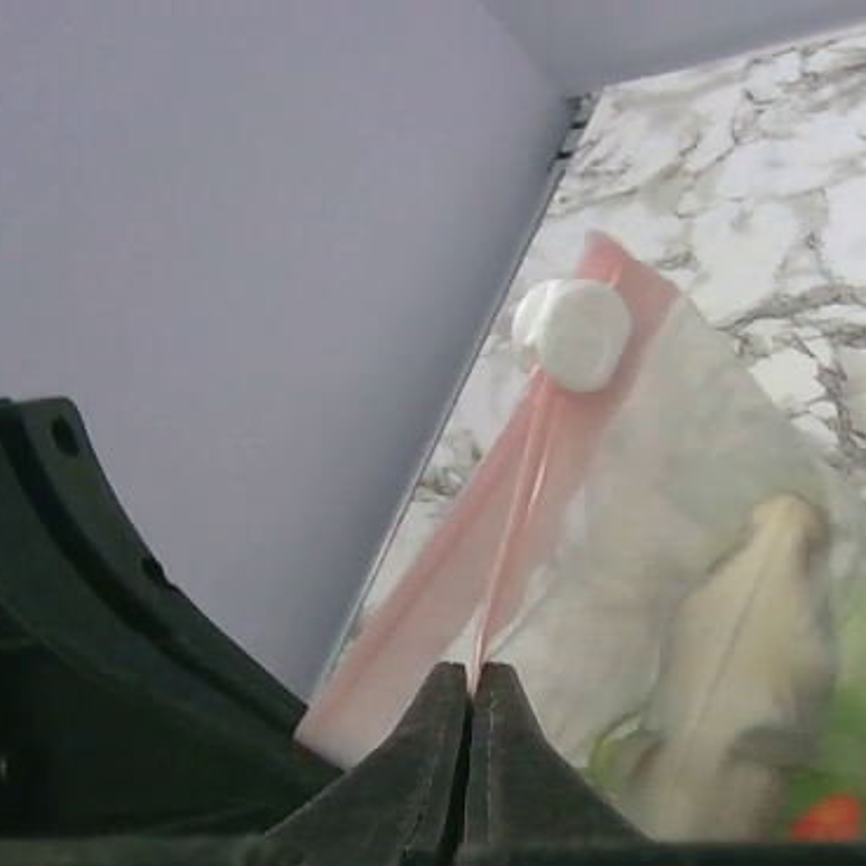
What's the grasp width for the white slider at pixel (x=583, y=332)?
Approx. 1.7 centimeters.
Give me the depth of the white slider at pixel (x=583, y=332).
Approx. 13.3 centimeters.
